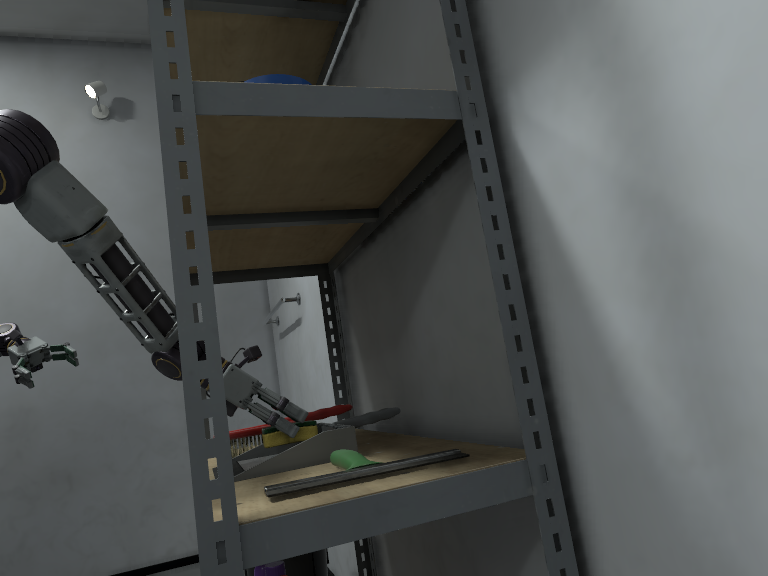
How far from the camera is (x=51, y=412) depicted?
7.975 feet

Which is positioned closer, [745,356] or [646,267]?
[745,356]

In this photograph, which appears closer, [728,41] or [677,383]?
[728,41]

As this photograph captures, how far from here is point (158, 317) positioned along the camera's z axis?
910mm

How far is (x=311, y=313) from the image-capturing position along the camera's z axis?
190.9 centimetres

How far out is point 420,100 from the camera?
690 millimetres

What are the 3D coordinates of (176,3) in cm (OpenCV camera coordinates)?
(-23.0, -31.6, 61.1)

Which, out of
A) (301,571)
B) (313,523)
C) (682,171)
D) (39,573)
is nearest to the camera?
(682,171)

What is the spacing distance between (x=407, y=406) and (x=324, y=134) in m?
0.60

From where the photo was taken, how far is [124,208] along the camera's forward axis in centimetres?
270.4

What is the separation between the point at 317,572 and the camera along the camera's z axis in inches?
59.46

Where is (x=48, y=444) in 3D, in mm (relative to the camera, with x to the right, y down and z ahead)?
(-1465, 683, 2403)

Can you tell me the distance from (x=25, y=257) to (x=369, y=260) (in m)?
2.04

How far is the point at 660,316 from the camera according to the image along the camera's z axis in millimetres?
504

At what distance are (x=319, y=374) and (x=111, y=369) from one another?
123.5cm

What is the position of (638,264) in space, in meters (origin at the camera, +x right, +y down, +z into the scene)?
(0.242, -0.022, 0.523)

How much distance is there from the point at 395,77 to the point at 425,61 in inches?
5.26

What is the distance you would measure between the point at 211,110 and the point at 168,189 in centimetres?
10.4

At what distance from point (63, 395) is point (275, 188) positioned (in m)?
2.08

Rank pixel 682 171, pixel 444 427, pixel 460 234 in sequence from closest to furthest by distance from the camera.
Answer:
1. pixel 682 171
2. pixel 460 234
3. pixel 444 427

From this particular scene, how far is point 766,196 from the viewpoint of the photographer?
0.40 metres

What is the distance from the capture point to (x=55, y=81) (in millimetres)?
2723

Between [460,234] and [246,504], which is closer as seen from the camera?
[246,504]
